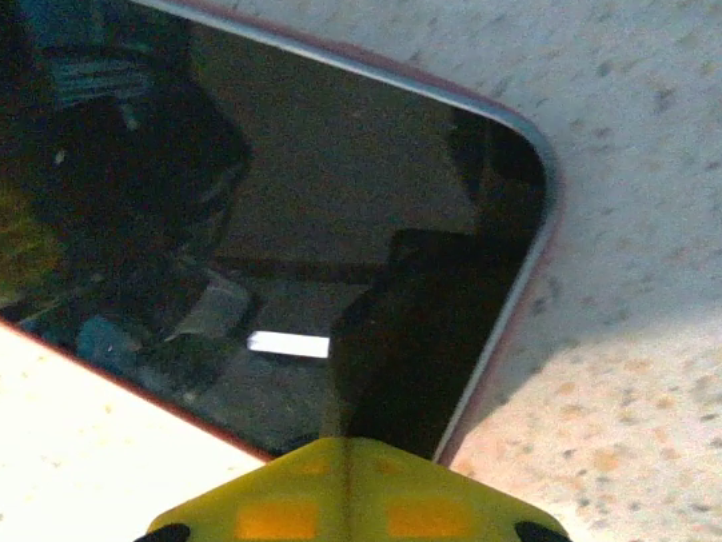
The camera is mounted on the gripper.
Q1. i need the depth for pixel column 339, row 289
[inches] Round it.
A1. 4 inches.

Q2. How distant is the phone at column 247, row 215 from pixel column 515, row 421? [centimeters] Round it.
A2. 6 centimeters.

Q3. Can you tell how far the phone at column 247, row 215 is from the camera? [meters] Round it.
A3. 0.10 meters.

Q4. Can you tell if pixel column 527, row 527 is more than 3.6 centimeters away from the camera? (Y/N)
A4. Y.

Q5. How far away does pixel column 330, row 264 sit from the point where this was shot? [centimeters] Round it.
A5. 9 centimeters.

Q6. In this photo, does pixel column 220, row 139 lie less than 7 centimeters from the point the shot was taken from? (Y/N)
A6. N.

